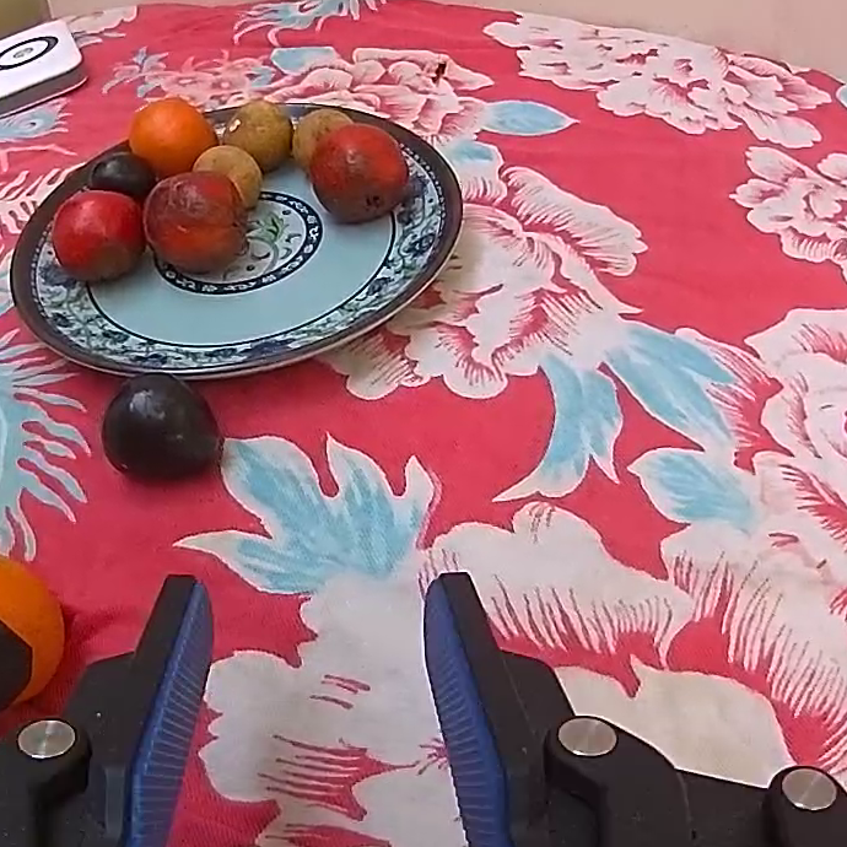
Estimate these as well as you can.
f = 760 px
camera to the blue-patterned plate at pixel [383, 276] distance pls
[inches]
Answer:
I'd estimate 8.9 in.
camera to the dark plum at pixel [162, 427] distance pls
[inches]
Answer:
I'd estimate 6.8 in.
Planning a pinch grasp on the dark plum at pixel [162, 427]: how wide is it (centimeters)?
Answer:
Something like 2.9 cm.
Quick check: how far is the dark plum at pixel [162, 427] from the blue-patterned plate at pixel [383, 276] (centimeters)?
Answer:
I'd say 8.8 cm.
